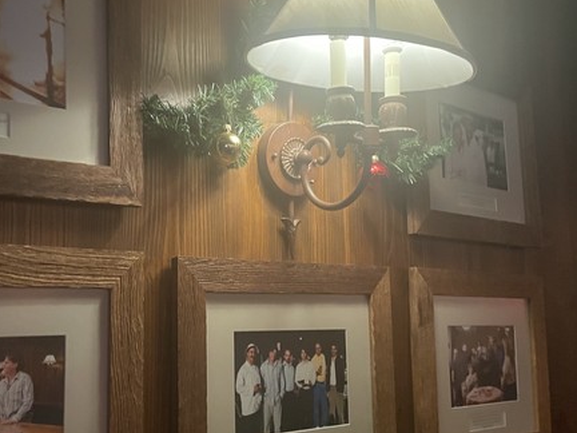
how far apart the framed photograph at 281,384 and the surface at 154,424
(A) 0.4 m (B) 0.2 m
B
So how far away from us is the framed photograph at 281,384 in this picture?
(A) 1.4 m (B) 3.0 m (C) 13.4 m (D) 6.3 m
A
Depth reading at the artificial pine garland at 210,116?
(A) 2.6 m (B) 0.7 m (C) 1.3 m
C
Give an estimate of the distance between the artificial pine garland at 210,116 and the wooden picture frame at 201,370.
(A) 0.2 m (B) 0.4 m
B
